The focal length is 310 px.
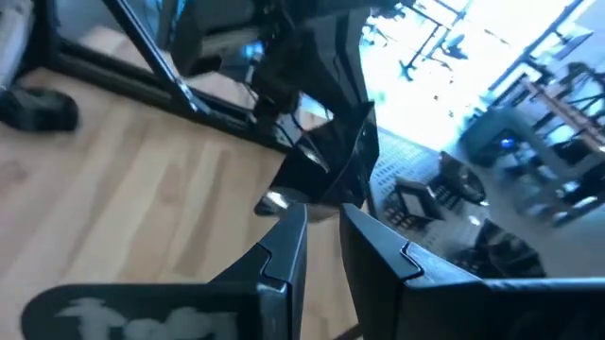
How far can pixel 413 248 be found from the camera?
2.82 inches

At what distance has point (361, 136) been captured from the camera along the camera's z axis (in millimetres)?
193

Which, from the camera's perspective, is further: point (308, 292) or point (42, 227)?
point (308, 292)

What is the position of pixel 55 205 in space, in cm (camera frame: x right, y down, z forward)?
(-28.4, 4.4, 35.1)

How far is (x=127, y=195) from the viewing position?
15.66 inches

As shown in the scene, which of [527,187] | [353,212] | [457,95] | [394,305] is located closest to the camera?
[394,305]

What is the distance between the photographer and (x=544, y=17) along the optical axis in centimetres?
353.8

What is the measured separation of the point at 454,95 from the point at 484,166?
1.395 meters

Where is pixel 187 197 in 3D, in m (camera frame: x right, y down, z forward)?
(-0.161, 0.043, 0.437)

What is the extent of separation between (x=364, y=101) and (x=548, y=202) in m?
3.633

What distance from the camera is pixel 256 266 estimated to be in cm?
6.3

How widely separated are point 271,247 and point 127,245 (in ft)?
1.158

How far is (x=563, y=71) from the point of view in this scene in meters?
3.263

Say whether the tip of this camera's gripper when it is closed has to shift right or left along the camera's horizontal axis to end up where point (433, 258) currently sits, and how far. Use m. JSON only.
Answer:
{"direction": "right", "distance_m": 0.019}

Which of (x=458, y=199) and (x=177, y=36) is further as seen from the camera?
(x=458, y=199)

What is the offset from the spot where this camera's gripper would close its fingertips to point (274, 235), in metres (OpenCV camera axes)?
(-0.017, -0.001, -0.030)

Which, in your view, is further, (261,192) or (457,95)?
(457,95)

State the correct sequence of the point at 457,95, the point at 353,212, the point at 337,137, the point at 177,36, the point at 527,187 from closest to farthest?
the point at 353,212, the point at 177,36, the point at 337,137, the point at 527,187, the point at 457,95

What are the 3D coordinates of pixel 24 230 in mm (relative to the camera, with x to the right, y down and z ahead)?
(-292, 67, 320)

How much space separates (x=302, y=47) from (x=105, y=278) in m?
0.314

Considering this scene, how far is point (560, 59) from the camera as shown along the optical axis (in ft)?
11.101

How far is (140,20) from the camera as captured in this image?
0.443 m

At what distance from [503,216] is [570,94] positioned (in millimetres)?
1549

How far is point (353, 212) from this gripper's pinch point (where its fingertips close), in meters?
0.013

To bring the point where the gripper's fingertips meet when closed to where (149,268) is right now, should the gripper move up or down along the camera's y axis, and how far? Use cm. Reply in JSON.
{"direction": "down", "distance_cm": 9.7}

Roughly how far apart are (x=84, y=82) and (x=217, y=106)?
0.215 m

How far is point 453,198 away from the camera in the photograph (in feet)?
1.502
